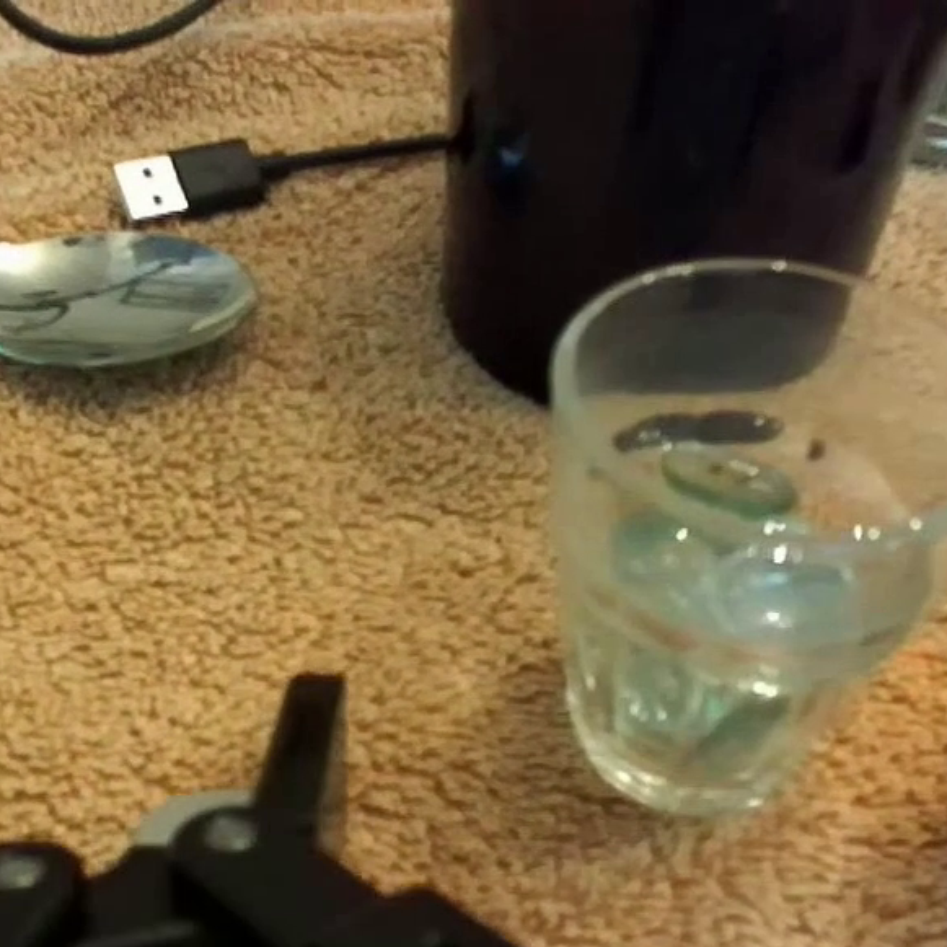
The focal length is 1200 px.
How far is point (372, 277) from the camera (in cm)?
24.2
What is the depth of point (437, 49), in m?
0.30
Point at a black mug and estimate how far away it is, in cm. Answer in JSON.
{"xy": [683, 127], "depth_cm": 17.5}
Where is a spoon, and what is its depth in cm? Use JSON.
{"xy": [105, 299], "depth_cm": 21.0}
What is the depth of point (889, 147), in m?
0.19
